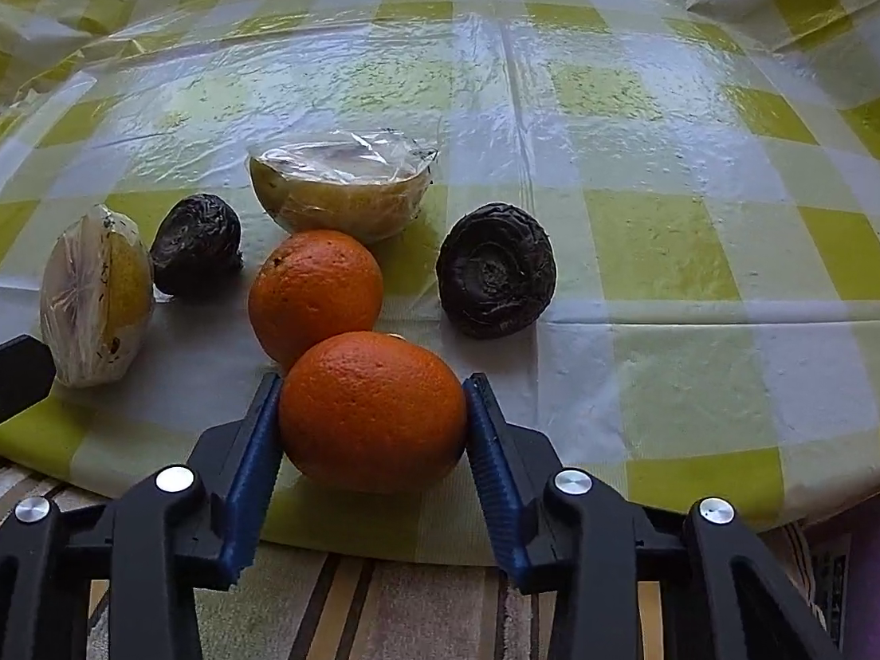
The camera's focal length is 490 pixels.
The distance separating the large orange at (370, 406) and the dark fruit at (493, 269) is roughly 2.5 in.
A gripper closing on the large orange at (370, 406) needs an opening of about 1.6 in.
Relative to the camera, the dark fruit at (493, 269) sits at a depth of 5.5 in.
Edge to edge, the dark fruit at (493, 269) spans 1.4 in.
